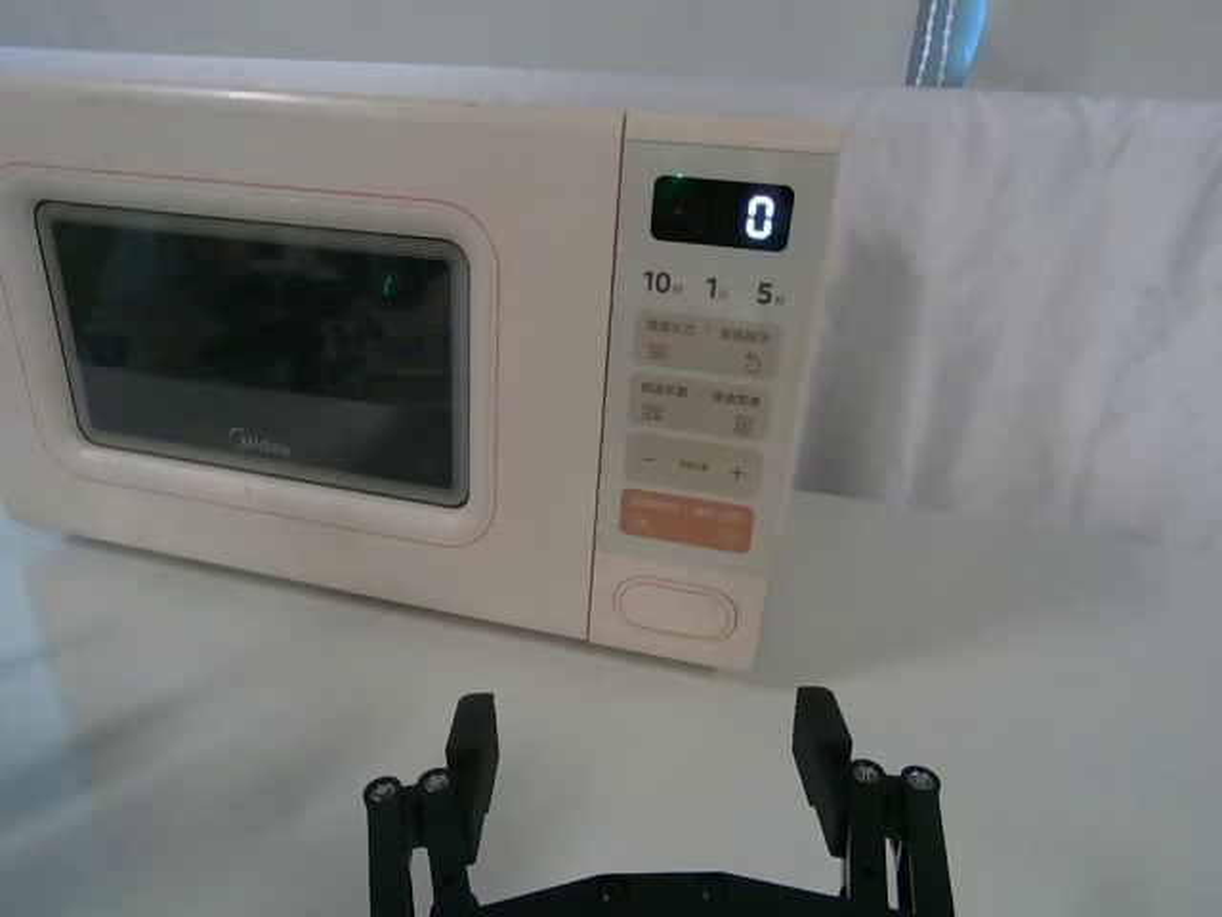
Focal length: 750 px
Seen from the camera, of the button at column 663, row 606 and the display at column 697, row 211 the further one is the button.
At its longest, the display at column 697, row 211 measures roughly 52 mm.
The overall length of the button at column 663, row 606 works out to 56 mm.
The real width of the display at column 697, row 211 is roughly 23 mm.
